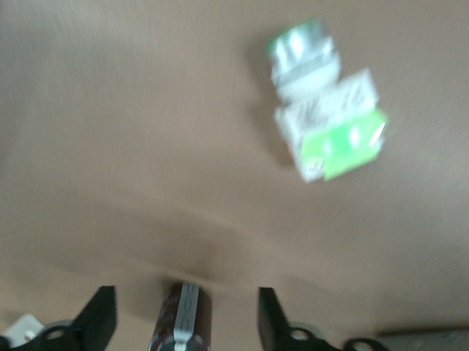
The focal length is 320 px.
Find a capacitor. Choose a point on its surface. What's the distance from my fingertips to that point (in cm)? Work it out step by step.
Where the fingertips would meet: pixel (186, 312), depth ≈ 16.4 cm
Capacitor: pixel (181, 342), depth ≈ 14.3 cm
Forward = object depth - fingertip depth = 14.3 - 16.4 = -2.1 cm
Right of the fingertips ≈ -0.1 cm
Down from the fingertips ≈ 0.6 cm
Distance = √(forward² + right² + down²) = √((-2.1)² + (-0.1)² + 0.6²) = 2.2 cm
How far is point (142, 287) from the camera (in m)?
0.188
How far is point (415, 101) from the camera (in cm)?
15.3
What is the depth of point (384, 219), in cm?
16.9
